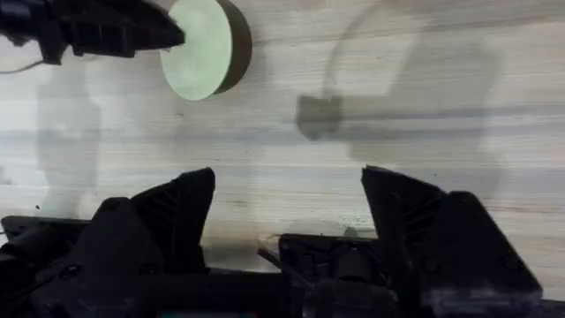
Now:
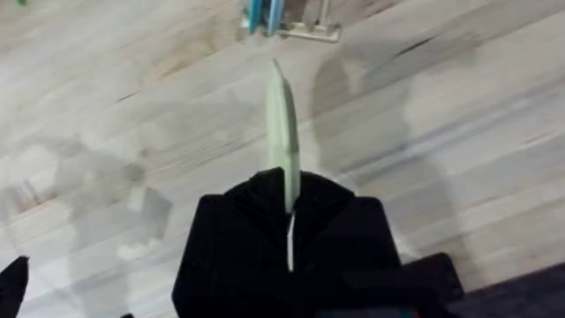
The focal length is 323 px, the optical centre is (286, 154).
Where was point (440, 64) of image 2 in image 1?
[546, 24]
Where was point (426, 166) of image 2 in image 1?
[461, 147]
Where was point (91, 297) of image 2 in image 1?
[53, 151]
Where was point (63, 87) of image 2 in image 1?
out of view
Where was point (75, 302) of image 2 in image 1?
[37, 150]
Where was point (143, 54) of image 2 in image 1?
out of view
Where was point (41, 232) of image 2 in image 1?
[11, 64]
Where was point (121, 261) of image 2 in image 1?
[90, 126]
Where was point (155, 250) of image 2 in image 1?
[128, 128]
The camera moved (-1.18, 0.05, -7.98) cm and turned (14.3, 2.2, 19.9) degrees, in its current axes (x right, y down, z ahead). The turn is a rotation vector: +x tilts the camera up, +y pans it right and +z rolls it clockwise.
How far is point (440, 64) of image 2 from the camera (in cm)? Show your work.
Same point in image 1: (546, 24)
Lens distortion: small
Corrected for the turn = (546, 24) rotated by (-14.3, -2.2, -19.9) degrees = (465, 44)
Disparity in x = 465 - 440 = 25 px
Pixels from centre = 465 - 286 = 179 px
Depth = (focal length * move right - pixels from centre * move ahead) / disparity = (323 * (-1.18) - 179 * (-7.98)) / 25 = (-381.14 - (-1428.42)) / 25 = 1047.28 / 25 = 41.9 cm
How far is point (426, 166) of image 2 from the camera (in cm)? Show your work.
Same point in image 1: (461, 147)
Lens distortion: small
Corrected for the turn = (461, 147) rotated by (-14.3, -2.2, -19.9) degrees = (447, 170)
Disparity in x = 447 - 426 = 21 px
Pixels from centre = 447 - 286 = 161 px
Depth = (focal length * move right - pixels from centre * move ahead) / disparity = (323 * (-1.18) - 161 * (-7.98)) / 21 = (-381.14 - (-1284.78)) / 21 = 903.64 / 21 = 43.0 cm
